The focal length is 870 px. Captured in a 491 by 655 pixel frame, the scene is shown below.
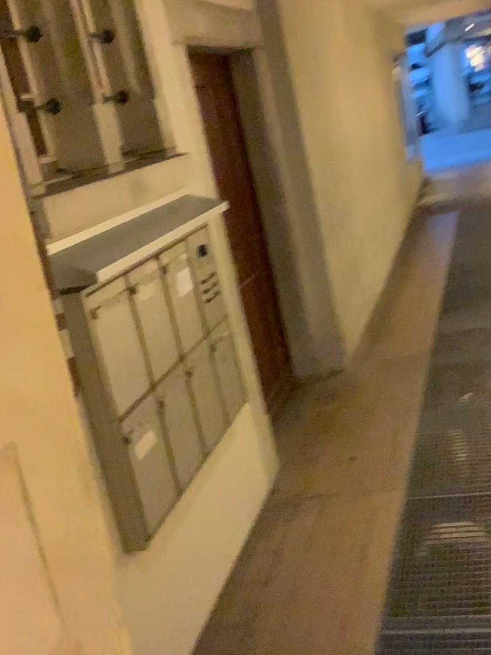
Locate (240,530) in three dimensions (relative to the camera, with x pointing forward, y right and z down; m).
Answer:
(3.70, -0.02, 0.86)

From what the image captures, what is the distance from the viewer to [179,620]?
2.90m

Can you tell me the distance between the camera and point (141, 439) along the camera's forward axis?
2788 millimetres

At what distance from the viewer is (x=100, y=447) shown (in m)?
2.51

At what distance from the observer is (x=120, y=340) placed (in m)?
2.70

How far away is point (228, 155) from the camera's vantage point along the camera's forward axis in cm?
494

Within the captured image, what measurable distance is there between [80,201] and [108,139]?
0.49 m

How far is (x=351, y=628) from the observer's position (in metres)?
3.00

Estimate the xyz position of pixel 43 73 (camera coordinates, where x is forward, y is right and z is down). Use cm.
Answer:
(291, -67, -85)

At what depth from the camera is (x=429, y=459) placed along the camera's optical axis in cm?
421

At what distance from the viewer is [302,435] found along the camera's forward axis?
4708 millimetres

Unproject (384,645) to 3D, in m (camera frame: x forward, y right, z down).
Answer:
(2.87, 0.46, 1.05)

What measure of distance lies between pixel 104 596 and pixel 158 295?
3.56ft

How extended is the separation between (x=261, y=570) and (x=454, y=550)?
2.51 feet

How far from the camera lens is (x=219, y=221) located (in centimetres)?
363
